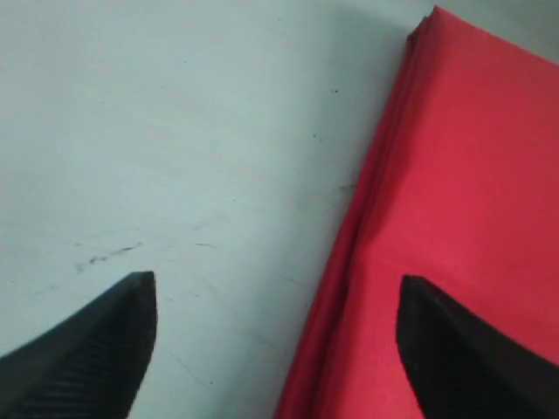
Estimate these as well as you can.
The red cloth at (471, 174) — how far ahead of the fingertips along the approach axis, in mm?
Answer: 102
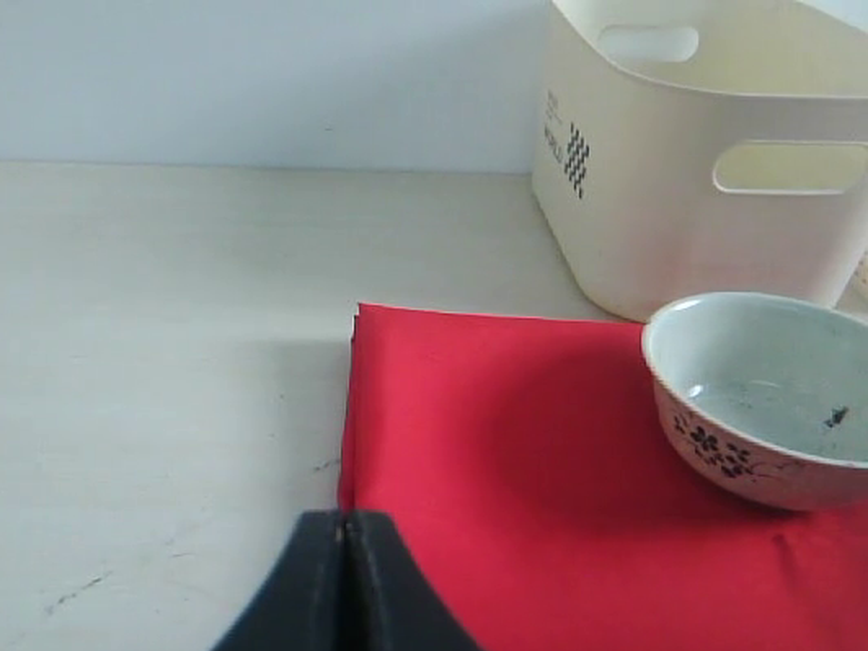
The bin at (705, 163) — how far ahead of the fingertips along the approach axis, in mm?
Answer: 315
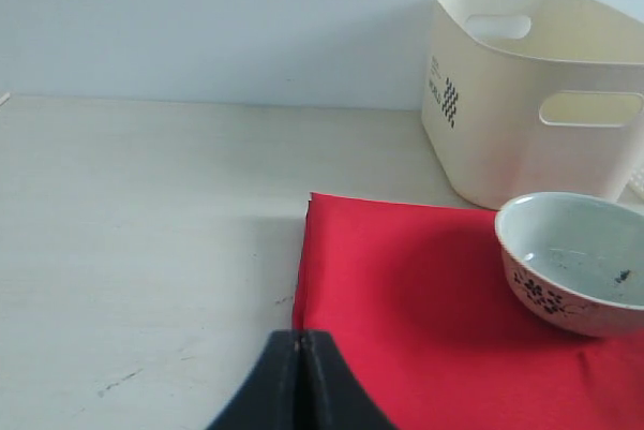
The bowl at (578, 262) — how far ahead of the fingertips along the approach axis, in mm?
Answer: 241
